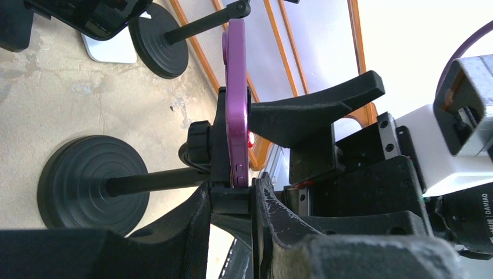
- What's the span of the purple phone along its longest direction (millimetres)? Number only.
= 85
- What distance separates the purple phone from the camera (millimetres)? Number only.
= 118
